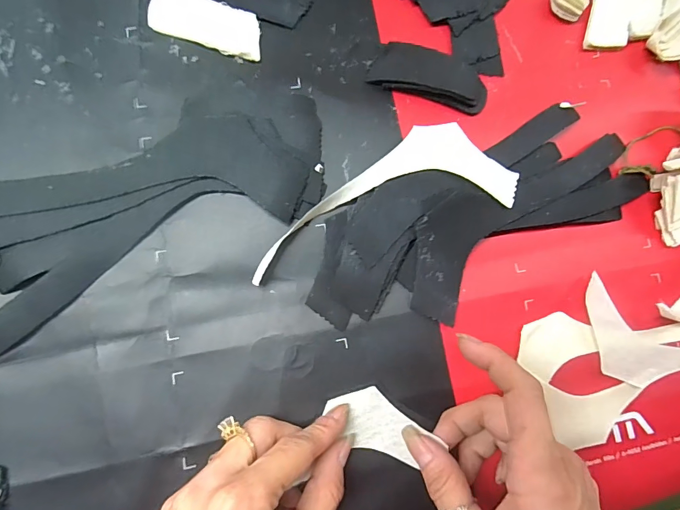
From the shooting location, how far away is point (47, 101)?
0.797 ft

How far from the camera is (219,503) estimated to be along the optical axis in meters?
0.161

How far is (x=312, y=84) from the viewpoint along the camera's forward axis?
0.256 metres

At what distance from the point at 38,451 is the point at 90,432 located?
2.7 cm

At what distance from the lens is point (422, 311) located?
241mm

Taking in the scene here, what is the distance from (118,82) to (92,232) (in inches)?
3.71

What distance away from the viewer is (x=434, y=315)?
23.8 cm

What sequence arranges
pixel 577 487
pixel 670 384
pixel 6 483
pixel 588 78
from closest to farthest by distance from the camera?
1. pixel 577 487
2. pixel 6 483
3. pixel 670 384
4. pixel 588 78

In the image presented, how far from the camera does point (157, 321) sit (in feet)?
0.766

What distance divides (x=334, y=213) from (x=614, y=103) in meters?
0.216

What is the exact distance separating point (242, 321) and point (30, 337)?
0.370 ft

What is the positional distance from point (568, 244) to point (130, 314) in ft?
0.904

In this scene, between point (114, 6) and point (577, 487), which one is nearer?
point (577, 487)

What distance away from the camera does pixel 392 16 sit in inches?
10.48

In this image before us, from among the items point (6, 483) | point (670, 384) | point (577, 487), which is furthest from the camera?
point (670, 384)

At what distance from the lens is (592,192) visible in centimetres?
24.7

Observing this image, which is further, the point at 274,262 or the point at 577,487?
the point at 274,262

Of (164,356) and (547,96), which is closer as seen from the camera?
(164,356)

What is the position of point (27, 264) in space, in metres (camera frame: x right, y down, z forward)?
(-0.171, 0.005, 0.227)

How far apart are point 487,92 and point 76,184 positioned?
0.260 m

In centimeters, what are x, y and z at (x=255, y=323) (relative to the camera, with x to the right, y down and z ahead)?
(-4.9, 4.0, 23.6)

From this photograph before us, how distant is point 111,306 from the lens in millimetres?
232

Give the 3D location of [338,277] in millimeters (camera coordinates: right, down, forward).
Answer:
(0, 14, 236)
